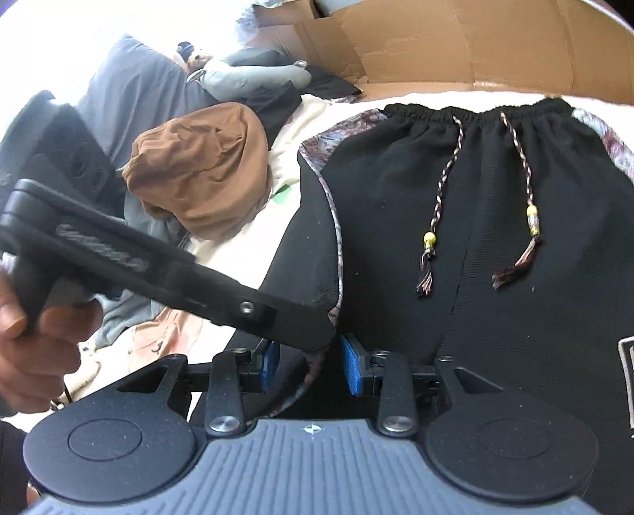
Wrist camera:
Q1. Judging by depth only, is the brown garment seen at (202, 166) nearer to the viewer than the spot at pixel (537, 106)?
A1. nope

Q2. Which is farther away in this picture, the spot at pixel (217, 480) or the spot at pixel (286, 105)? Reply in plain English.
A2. The spot at pixel (286, 105) is the farther one.

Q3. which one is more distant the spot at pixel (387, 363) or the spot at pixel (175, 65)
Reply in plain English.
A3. The spot at pixel (175, 65).

